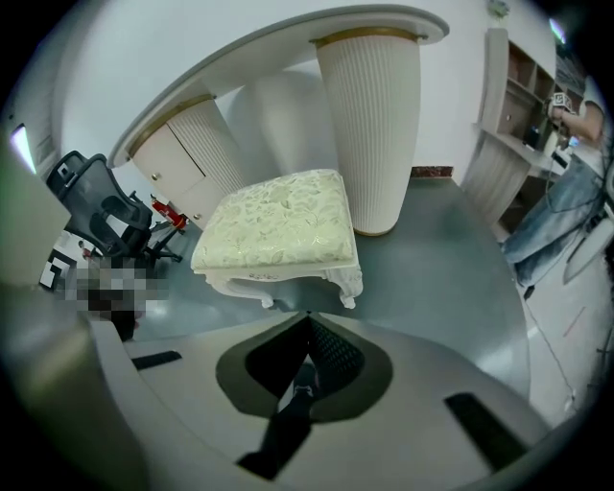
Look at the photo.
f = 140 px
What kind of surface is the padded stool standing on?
It is standing on a smooth grey floor.
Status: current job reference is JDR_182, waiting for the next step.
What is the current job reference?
JDR_182
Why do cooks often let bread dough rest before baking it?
Resting gives the yeast time to make gas, so the dough rises and the bread turns out lighter.
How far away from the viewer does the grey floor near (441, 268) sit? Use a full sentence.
The z-distance from the camera to the grey floor near (441, 268) is 48.6 centimeters.
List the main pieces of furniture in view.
Padded stool, curved white table, black office chair, desk with shelves
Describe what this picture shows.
A wide-angle view from a gripper shows a cushioned stool in front of a curved white table, with a black office chair on the left and a person by a desk on the right.
